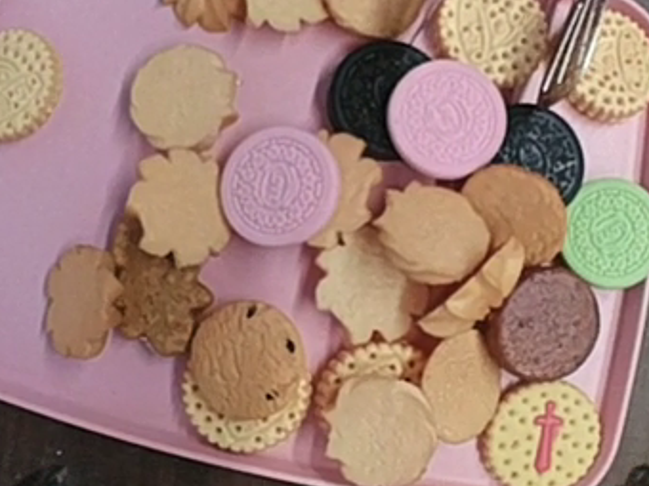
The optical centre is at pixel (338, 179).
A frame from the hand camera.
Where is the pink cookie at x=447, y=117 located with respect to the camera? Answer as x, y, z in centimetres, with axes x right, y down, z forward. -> 4.0, -2.2, 23.2
